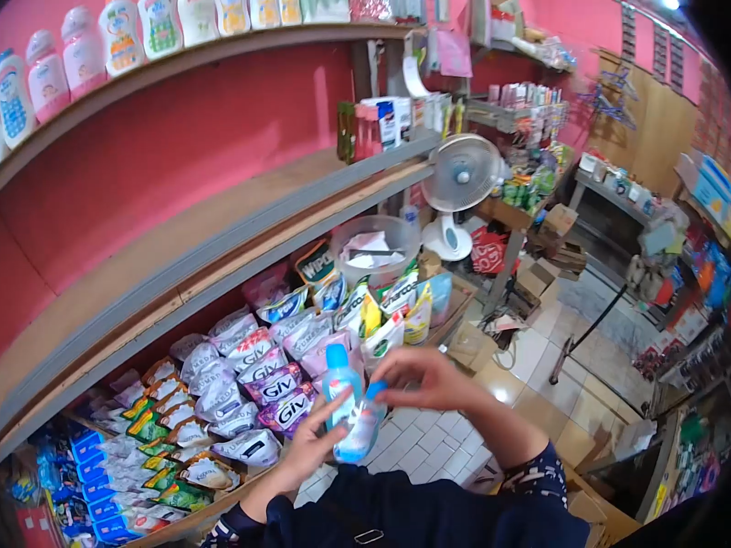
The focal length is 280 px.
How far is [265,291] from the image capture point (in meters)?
0.75

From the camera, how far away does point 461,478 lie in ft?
3.50

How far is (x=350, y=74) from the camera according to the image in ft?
2.31

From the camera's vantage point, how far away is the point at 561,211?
1.78 meters

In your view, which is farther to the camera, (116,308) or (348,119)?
(348,119)

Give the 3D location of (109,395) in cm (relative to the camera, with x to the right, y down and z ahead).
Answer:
(-67.2, 33.3, 45.4)

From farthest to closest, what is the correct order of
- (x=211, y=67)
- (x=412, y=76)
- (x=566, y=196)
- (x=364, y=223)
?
1. (x=566, y=196)
2. (x=364, y=223)
3. (x=412, y=76)
4. (x=211, y=67)

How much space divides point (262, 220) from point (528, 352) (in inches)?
67.73

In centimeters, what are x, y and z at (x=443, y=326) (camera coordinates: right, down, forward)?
(24.4, 16.4, 84.1)

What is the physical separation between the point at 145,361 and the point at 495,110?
1.55 metres

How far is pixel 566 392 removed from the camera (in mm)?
1311

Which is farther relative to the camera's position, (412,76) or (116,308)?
(412,76)

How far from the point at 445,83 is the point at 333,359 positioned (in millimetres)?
1121

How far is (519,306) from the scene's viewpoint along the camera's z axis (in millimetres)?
1684

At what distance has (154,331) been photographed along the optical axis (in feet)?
1.18

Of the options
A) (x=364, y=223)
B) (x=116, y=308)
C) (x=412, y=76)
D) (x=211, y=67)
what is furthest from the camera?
(x=364, y=223)

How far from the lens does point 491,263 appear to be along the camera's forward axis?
55.24 inches

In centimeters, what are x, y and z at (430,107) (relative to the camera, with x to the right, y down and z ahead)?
(25.3, -61.5, 89.2)

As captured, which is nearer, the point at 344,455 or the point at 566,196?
the point at 344,455

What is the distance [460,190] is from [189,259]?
1084 millimetres

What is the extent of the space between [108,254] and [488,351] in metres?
1.77

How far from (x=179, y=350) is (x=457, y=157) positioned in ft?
3.77

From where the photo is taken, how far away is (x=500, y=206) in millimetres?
1216
